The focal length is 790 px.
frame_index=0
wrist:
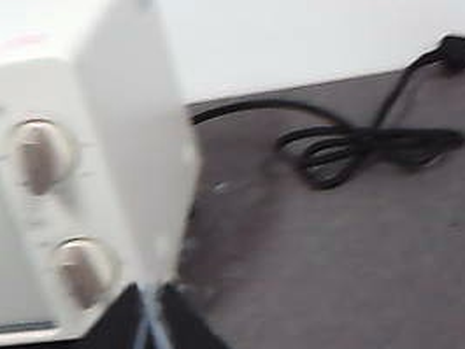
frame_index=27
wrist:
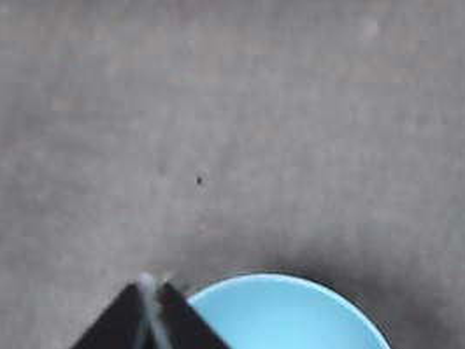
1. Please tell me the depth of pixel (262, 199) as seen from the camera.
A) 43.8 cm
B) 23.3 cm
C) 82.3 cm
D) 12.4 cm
A
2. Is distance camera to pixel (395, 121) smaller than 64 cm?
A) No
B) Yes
B
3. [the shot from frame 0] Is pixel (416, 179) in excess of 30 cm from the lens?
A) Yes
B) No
A
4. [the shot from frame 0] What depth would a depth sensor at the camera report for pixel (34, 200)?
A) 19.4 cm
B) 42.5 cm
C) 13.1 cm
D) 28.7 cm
B
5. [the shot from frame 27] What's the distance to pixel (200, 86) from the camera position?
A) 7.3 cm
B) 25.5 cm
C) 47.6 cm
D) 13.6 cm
C
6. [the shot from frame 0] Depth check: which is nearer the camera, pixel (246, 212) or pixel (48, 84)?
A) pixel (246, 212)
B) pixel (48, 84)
B
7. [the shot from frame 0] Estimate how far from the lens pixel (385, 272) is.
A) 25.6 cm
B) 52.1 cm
B
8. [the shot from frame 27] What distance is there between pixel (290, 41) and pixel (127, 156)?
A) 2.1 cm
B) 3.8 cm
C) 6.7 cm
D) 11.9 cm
D
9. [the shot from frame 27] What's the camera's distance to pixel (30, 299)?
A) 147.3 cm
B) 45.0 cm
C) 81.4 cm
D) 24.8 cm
B
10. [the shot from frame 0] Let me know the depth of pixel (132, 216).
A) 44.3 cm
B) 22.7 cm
A
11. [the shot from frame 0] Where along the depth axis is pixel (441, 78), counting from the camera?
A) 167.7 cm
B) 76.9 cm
B
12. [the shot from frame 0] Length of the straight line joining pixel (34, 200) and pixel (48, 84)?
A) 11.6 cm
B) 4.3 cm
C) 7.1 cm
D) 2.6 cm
C
